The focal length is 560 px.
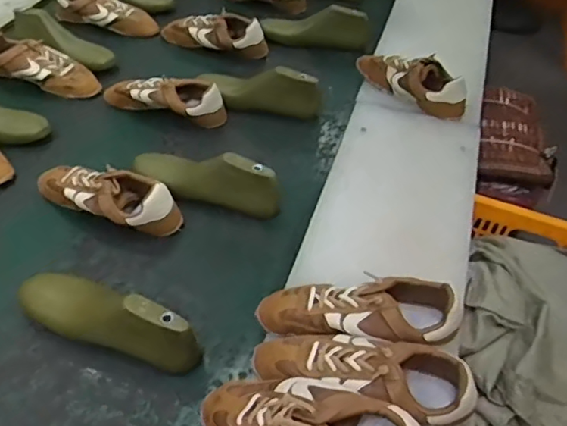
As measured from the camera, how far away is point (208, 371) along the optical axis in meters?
0.738

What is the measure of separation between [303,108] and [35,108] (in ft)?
1.760

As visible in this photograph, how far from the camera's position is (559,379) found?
839mm

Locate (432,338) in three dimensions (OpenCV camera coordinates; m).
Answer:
(0.183, 0.154, 0.692)

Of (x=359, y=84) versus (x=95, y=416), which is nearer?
(x=95, y=416)

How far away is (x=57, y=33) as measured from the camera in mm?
1200

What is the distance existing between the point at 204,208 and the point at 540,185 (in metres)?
0.806

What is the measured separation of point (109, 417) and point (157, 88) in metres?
0.621

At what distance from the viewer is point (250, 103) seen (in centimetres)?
114.0

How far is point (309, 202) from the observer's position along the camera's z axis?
92.5cm

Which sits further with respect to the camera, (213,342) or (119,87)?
(119,87)

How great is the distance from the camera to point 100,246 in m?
0.867

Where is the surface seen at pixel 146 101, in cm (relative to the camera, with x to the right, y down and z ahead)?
(-26.3, -21.5, 107.0)

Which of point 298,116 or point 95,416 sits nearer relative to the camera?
point 95,416

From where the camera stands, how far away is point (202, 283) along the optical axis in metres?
0.831

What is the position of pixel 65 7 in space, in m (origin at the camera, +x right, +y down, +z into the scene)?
(-0.514, -0.483, 1.308)

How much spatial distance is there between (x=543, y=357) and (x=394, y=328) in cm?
30.5

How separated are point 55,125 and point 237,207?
0.414 meters

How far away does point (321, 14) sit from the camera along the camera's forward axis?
132.7cm

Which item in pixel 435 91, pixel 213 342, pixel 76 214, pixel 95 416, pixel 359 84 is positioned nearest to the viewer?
pixel 95 416

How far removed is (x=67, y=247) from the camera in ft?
2.841

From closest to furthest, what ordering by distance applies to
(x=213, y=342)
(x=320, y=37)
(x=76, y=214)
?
(x=213, y=342) → (x=76, y=214) → (x=320, y=37)

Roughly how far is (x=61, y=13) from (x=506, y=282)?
1135 millimetres
